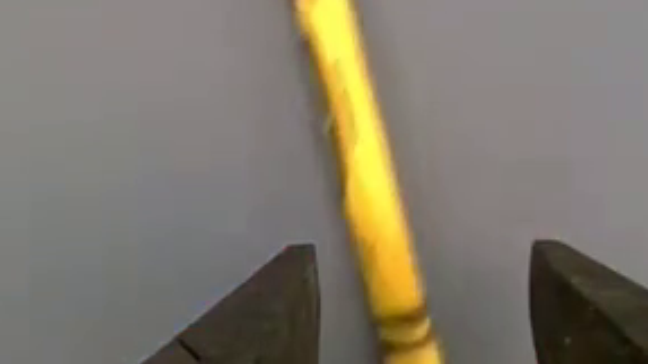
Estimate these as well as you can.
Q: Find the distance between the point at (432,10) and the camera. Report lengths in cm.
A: 13.9 centimeters
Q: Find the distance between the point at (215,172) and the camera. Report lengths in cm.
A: 13.1 centimeters
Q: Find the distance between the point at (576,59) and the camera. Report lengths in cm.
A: 14.1 centimeters
